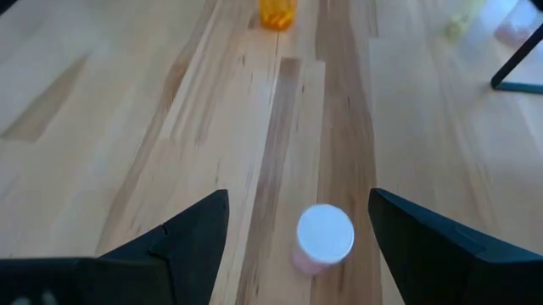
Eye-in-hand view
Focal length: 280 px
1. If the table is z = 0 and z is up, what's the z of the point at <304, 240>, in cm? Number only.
6.0
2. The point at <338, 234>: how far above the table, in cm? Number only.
6.1
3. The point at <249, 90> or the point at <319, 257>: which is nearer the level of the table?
point at <249, 90>
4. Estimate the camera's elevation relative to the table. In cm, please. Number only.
18.4
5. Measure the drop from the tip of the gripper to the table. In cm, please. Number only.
8.1
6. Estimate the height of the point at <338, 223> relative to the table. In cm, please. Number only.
6.1
